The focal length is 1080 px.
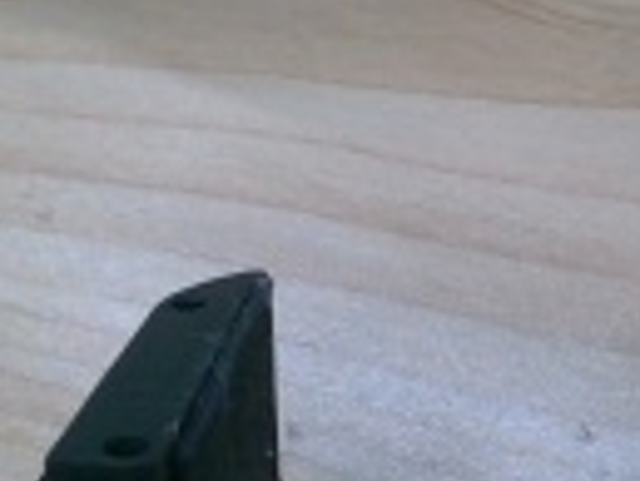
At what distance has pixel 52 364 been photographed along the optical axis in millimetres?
132

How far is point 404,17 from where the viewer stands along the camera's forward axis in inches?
6.27

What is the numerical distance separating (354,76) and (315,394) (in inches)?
1.95

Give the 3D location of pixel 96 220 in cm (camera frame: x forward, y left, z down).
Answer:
(14.4, 2.8, -0.2)

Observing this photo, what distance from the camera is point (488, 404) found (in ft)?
0.40

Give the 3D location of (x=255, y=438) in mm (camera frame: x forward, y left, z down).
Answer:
(92, 5, 17)

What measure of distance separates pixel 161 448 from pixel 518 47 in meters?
0.10

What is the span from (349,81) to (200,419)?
0.278ft

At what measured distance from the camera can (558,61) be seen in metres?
0.15

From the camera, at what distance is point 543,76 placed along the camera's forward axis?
0.492 ft

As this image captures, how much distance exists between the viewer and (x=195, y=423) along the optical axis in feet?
0.25

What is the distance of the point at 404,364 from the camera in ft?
0.42

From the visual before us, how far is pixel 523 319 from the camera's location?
128 millimetres

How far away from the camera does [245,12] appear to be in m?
0.16

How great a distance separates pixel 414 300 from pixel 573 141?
0.106 feet

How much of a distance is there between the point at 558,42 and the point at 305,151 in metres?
0.04

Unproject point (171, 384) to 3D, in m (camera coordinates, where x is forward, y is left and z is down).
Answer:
(0.080, 0.011, 0.011)
